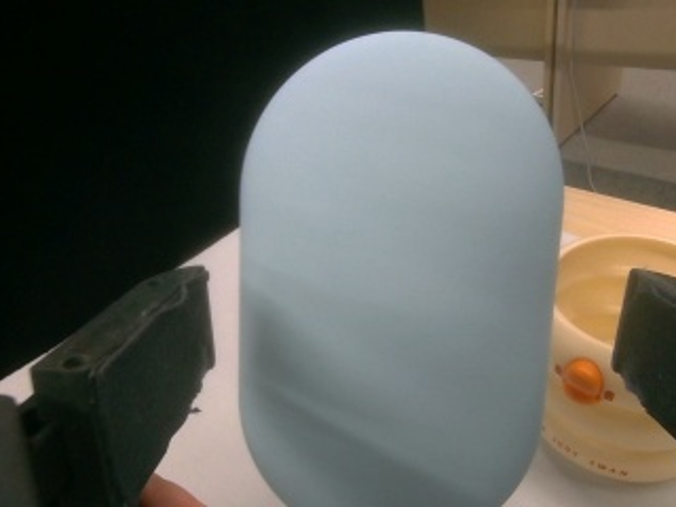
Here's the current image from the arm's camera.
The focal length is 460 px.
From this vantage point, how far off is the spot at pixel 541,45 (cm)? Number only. 157.2
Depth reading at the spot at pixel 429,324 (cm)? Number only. 10.1
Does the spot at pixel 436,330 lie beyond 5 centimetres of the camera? Yes.
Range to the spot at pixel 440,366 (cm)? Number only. 10.2
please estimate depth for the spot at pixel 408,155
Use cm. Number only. 10.0
